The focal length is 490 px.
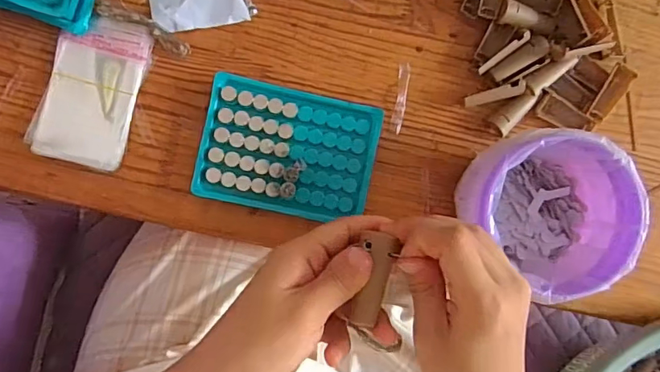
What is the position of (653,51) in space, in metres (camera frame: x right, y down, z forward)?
(0.274, -0.114, 0.417)

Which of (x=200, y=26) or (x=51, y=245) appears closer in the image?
(x=200, y=26)

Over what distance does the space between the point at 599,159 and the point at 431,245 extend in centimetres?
16.4

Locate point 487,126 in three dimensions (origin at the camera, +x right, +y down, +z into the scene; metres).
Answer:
(0.128, -0.048, 0.403)

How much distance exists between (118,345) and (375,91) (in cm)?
28.4

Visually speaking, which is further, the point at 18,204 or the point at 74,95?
the point at 18,204

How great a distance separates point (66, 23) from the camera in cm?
35.2

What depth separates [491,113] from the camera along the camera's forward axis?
404 mm

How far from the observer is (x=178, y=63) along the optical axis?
0.38 metres

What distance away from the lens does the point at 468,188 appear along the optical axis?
0.35m

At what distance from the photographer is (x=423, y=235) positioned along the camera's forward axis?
0.25 metres

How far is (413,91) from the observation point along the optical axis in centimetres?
40.0

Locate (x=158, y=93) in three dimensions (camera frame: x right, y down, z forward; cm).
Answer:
(-13.1, -7.1, 37.8)

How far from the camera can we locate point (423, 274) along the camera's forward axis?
0.873ft

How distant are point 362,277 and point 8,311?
1.080 feet

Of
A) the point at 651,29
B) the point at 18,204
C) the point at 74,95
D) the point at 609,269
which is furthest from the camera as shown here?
the point at 18,204

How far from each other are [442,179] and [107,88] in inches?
10.54

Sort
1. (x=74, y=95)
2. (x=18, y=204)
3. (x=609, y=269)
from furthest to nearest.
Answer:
(x=18, y=204), (x=74, y=95), (x=609, y=269)

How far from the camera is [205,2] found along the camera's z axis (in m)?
0.38

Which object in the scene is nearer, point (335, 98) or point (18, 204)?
point (335, 98)

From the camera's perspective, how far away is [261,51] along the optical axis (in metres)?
0.39

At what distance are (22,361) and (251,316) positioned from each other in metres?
0.33

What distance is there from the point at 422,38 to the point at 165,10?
0.20 meters
